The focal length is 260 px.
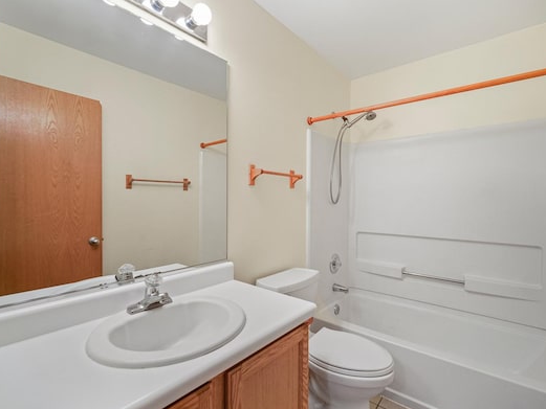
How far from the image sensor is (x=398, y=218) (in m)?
2.10

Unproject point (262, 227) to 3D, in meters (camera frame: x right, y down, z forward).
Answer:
(-0.05, 0.14, 1.60)

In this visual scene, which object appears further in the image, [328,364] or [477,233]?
[477,233]

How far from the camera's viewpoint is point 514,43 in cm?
162

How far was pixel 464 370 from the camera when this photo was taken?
51.2 inches

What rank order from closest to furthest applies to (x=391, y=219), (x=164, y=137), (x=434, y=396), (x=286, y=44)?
(x=164, y=137) → (x=434, y=396) → (x=286, y=44) → (x=391, y=219)

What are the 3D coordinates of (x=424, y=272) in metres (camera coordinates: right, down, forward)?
(1.23, 0.55, 1.97)

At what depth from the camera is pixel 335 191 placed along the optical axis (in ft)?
7.32

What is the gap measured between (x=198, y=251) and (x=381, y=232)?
5.25 ft

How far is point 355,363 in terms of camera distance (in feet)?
4.05

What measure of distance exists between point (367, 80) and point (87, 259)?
2.43 metres

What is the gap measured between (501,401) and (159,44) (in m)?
2.37

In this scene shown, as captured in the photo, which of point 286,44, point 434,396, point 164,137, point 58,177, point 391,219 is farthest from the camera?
point 391,219

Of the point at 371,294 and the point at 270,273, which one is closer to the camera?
the point at 270,273

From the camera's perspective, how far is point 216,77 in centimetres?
134

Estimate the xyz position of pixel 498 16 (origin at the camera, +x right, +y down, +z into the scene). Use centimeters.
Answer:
(140, -117, 149)

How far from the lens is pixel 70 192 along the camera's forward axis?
0.95 meters

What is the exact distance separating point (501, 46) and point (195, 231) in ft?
7.70

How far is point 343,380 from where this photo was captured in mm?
1194

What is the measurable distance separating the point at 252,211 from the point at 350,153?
1.33 metres

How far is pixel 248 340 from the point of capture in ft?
2.50

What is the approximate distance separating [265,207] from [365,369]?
39.6 inches

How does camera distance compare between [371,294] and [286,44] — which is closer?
[286,44]
